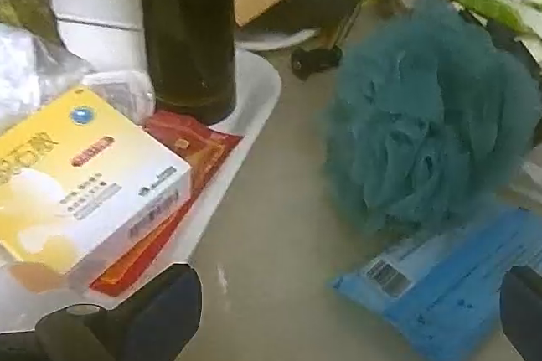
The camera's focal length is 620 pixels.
Q1. how far the blue loofah at (433, 117) from the cardboard box at (74, 182)
Give it in cm. Return JSON.
A1. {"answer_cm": 19.2}

Q2. Verify: width of the blue loofah at (433, 117) > 5 cm? Return JSON.
A2. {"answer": true}

